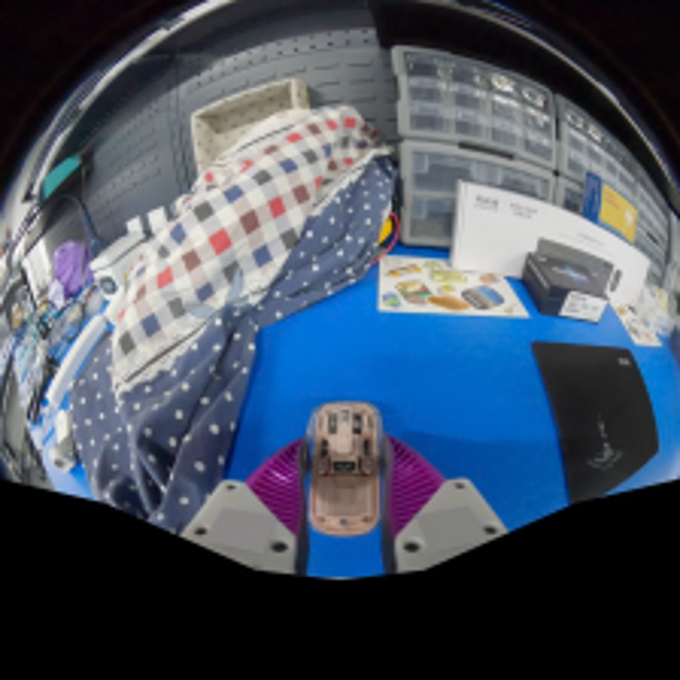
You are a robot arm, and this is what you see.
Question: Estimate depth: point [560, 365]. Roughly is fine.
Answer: about 23 cm

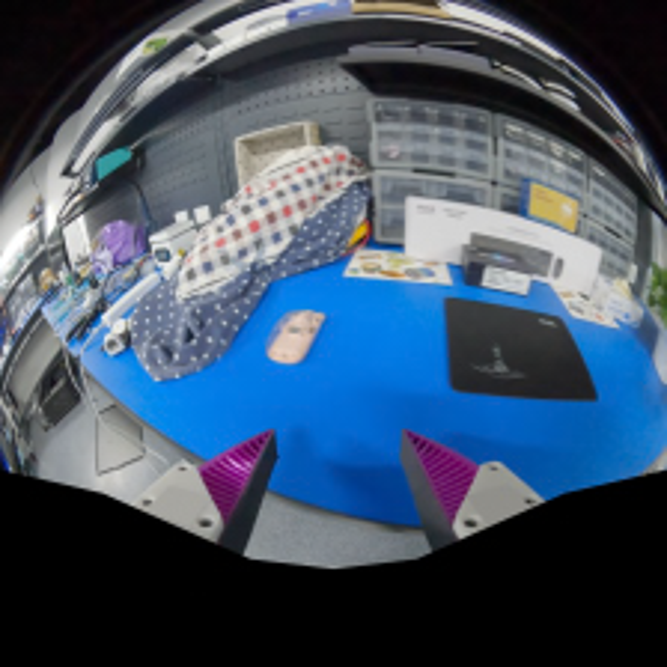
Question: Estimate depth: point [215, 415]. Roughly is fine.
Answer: about 26 cm

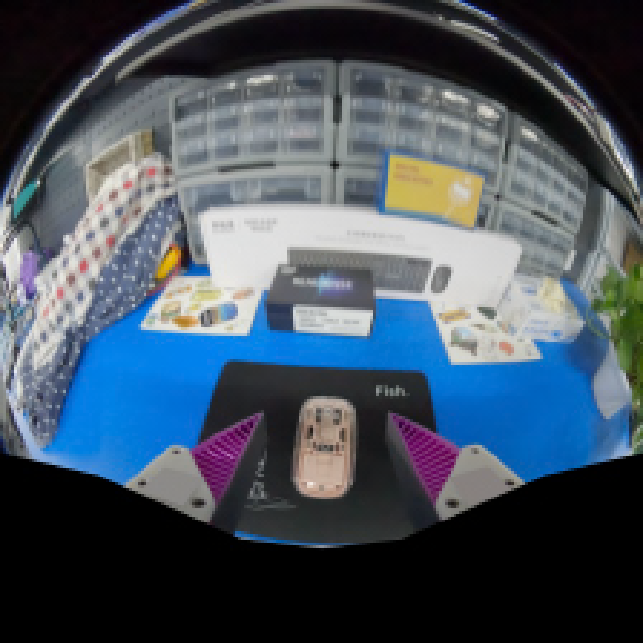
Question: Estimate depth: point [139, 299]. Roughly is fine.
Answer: about 38 cm

